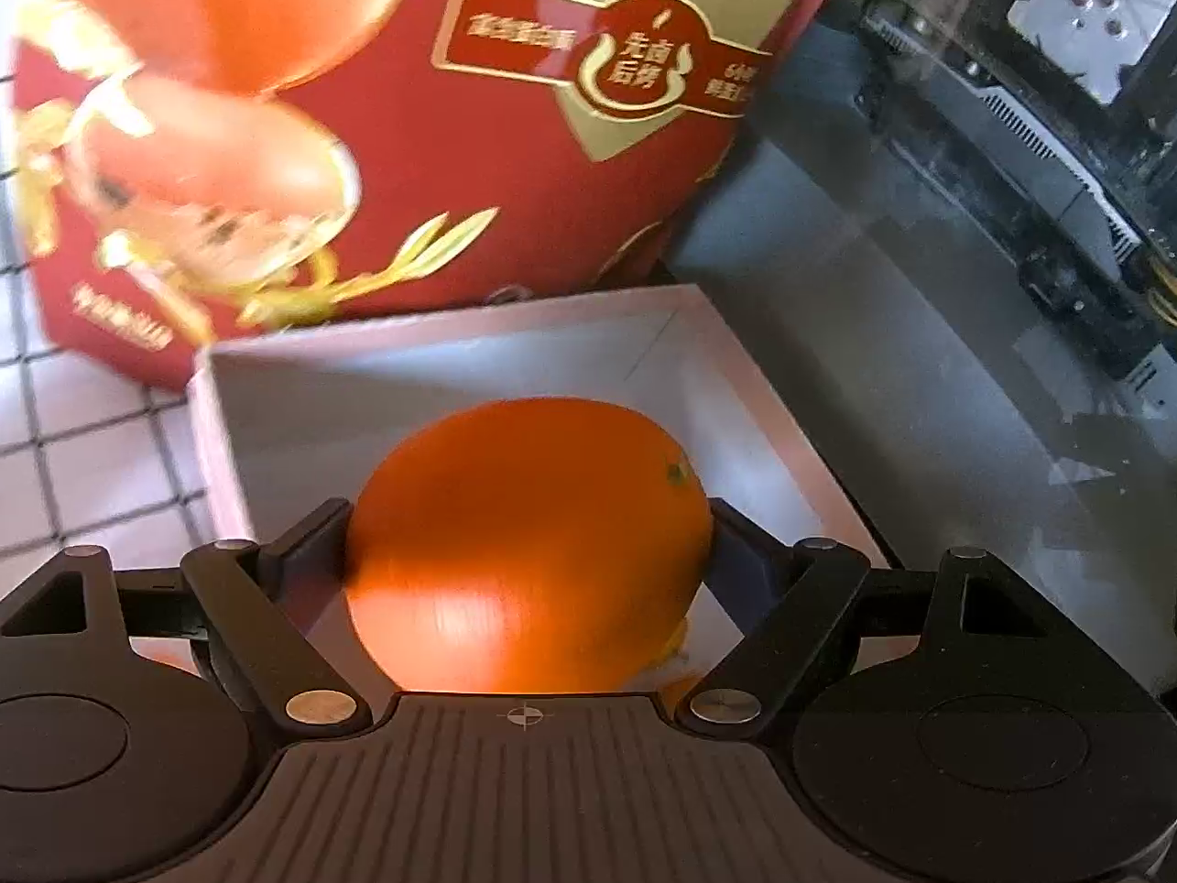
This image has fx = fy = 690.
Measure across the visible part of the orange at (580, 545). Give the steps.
True span: about 6.6 cm
Opposite edges: (346, 545), (709, 545)
Span in pixels = 709 - 346 = 363 px
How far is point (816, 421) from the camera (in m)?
0.28
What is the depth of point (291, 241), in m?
0.18
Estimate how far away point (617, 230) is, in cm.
23.1
